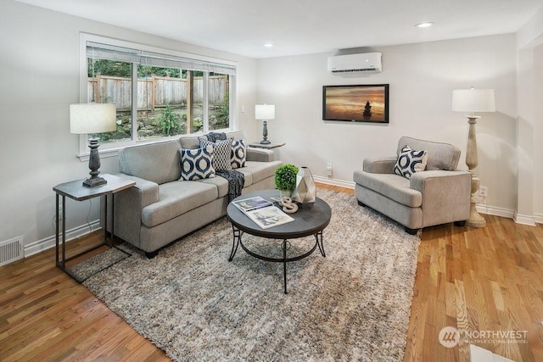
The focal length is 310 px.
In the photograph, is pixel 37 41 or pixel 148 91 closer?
pixel 37 41

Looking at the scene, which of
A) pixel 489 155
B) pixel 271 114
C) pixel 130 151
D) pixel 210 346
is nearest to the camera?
pixel 210 346

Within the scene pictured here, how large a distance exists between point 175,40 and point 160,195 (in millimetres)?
2287

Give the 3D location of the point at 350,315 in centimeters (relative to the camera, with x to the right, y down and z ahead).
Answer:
(53, 89, 203)

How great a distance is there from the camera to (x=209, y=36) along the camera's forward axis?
390 cm

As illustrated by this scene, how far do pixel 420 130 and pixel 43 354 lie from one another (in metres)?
4.64

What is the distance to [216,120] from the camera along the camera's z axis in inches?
205

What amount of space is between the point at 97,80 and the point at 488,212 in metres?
5.02

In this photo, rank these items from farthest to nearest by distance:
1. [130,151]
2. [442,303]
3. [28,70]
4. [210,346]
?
[130,151]
[28,70]
[442,303]
[210,346]

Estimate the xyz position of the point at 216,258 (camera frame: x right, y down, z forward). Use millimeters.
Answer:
(-498, 703, 2789)

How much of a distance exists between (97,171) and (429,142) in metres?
3.76

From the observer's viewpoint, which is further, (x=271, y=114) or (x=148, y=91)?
(x=271, y=114)

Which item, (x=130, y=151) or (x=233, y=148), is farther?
(x=233, y=148)

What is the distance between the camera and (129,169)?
3244mm

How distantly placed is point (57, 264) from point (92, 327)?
1022mm

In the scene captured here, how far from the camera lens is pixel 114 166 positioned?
11.6 feet

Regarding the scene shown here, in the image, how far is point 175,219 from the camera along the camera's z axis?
2.95 metres

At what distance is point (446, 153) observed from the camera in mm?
3600

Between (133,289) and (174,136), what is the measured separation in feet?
8.46

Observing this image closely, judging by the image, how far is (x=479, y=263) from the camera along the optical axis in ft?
9.00

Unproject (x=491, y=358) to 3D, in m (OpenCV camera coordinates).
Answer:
(1.23, 0.99, 1.71)

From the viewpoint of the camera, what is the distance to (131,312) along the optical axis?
81.4 inches

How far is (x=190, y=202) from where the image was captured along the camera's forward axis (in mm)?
3082
